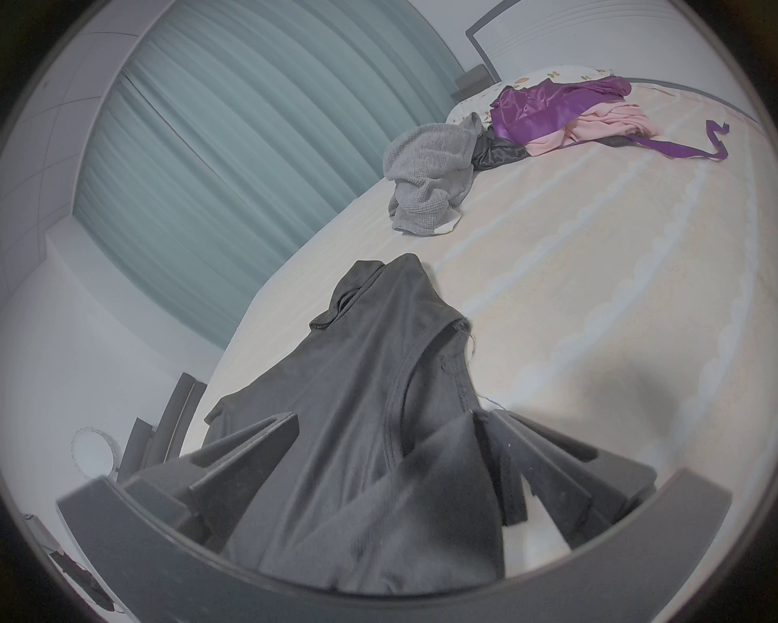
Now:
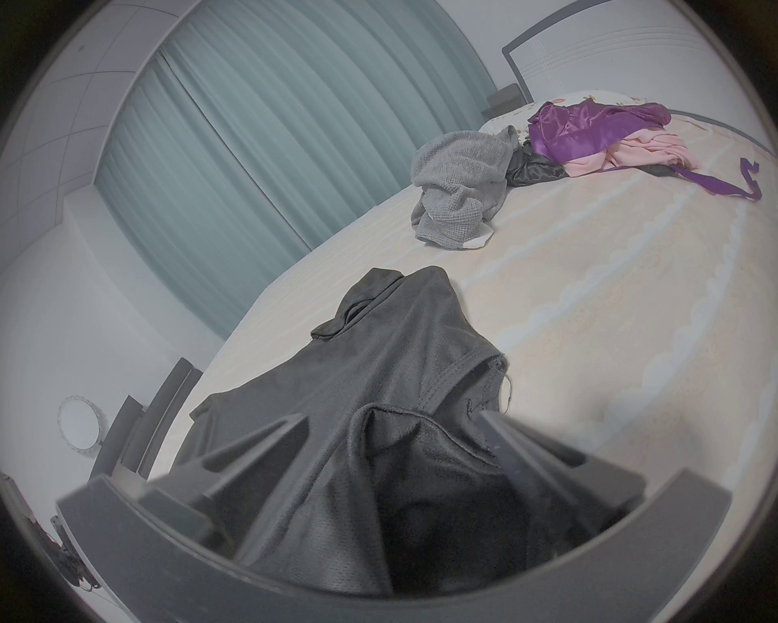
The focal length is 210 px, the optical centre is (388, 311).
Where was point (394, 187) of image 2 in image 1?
[371, 178]
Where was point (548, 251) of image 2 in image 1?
[506, 229]
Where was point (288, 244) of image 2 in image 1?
[276, 244]
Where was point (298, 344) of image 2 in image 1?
[299, 336]
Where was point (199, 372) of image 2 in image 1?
[203, 384]
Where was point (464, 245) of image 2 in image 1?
[435, 231]
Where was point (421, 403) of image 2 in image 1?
[403, 363]
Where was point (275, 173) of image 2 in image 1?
[253, 177]
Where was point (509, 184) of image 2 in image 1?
[476, 168]
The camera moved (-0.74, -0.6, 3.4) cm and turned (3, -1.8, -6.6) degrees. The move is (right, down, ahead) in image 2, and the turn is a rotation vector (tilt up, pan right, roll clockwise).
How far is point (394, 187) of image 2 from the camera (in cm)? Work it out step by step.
Same point in image 1: (371, 178)
Lens distortion: too large to triangulate
Depth ≈ 125.0 cm
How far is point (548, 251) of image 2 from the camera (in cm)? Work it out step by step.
Same point in image 1: (506, 229)
Lens distortion: too large to triangulate
Depth ≈ 15.6 cm
